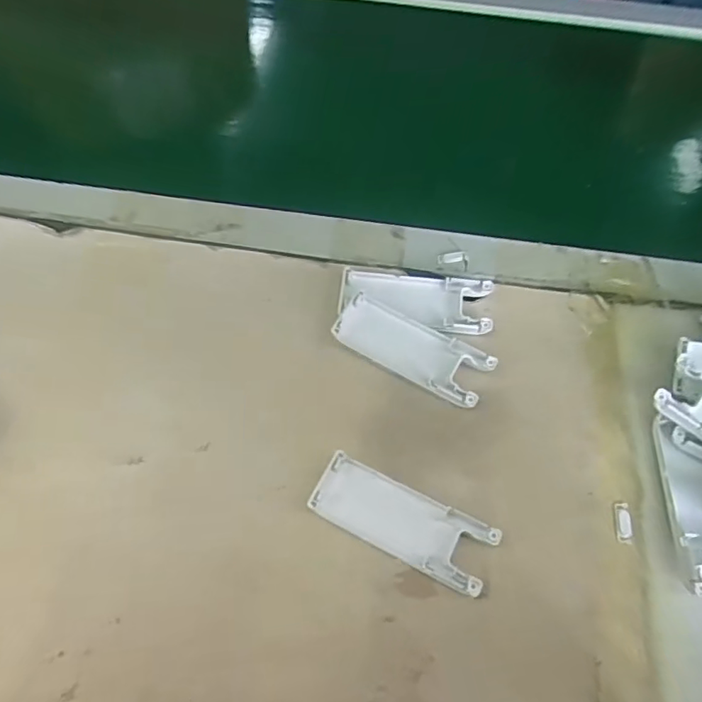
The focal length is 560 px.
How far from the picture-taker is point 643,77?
79.0 centimetres

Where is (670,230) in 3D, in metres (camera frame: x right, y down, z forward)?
(0.612, -0.230, 1.068)

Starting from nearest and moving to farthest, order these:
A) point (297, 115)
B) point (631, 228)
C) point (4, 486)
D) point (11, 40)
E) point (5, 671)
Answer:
point (5, 671), point (4, 486), point (11, 40), point (297, 115), point (631, 228)

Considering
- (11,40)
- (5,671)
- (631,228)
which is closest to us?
(5,671)

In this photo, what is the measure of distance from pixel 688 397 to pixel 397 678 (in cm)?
24.0

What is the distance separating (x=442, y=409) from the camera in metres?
0.353

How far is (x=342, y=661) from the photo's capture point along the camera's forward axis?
0.292m

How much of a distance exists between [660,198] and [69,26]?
1.077 meters

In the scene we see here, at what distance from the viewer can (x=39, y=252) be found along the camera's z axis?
16.11 inches

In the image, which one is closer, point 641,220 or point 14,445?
point 14,445

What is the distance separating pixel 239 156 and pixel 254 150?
31 millimetres

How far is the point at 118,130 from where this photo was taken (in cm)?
92.4

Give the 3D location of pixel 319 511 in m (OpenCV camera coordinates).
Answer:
(-0.019, 0.094, 0.327)

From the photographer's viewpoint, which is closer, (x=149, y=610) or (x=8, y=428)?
(x=149, y=610)

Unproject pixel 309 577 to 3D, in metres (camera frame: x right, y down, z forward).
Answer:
(-0.023, 0.127, 0.311)

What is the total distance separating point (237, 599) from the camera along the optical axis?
1.000 ft

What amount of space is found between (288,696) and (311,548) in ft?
0.238

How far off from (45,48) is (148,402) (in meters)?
0.755

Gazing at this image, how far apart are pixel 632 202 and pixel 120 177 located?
38.94 inches

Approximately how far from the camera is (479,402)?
35.5 cm

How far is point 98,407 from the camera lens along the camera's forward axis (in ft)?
1.180

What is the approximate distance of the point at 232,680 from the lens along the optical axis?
0.286m
